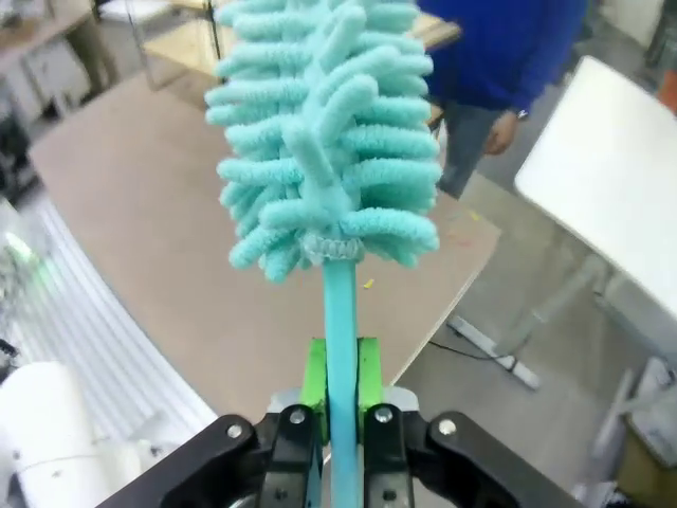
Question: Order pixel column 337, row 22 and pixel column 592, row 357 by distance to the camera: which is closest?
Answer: pixel column 337, row 22

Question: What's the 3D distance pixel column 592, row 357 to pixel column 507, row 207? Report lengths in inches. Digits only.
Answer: 32.9

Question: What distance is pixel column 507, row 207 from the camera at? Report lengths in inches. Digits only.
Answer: 70.1

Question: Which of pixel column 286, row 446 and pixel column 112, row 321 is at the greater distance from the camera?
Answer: pixel column 112, row 321

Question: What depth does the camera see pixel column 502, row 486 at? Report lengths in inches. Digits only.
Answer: 2.8

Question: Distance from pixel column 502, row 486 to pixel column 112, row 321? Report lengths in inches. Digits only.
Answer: 34.3

